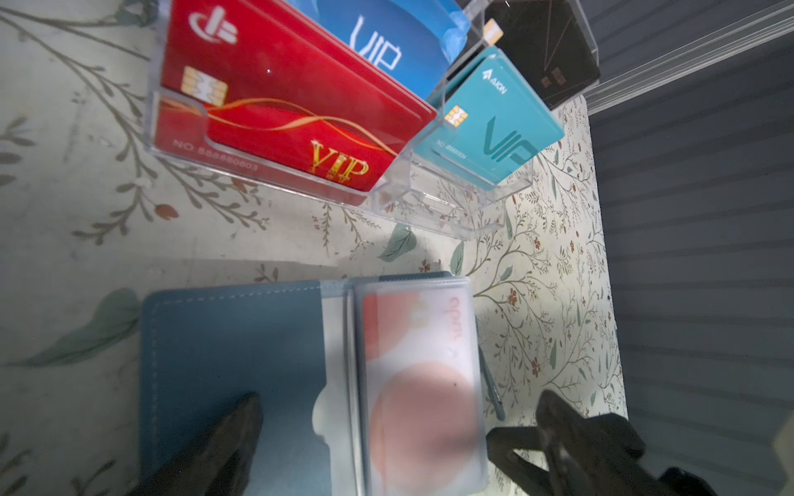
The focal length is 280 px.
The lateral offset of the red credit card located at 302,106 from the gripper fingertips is 3.3 centimeters to the left.
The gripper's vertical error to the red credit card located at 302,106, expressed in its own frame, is 8.6 centimeters up.
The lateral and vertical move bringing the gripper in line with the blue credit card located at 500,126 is 5.9 centimeters to the right and 7.5 centimeters up.
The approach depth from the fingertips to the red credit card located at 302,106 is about 4.9 centimeters.
